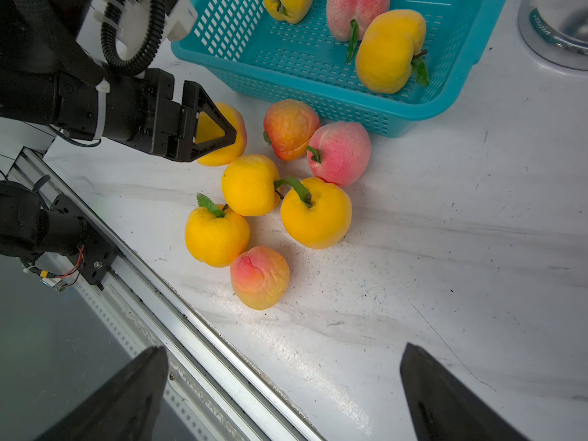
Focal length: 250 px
If a horizontal line sweeps up the photo from its bottom edge, which would it touch first, the pink-orange peach seen at (290, 123) or the pink peach seen at (259, 268)?

The pink peach

If this picture were rotated 90 degrees counterclockwise, which of the pink peach seen at (259, 268) or the pink-orange peach seen at (290, 123) would be further left?

The pink-orange peach

